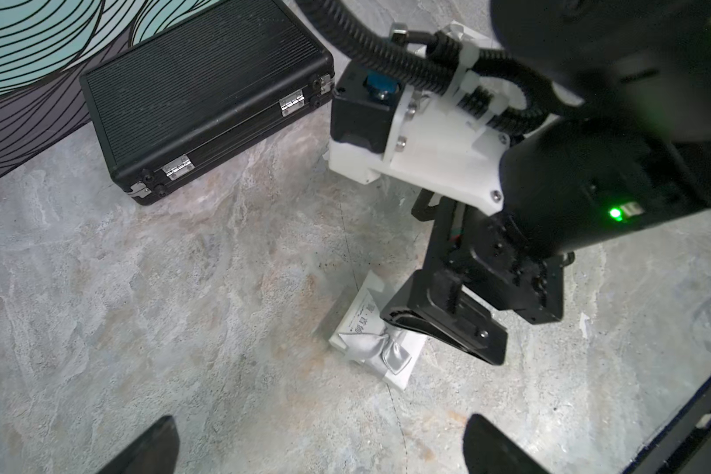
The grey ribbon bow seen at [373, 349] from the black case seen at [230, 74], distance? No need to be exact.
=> It's about 0.35 m.
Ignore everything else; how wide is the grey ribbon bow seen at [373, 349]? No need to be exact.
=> About 0.03 m across.
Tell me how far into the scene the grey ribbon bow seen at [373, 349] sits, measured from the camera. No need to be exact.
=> I'd estimate 0.25 m.
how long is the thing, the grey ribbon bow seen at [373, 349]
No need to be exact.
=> around 0.05 m
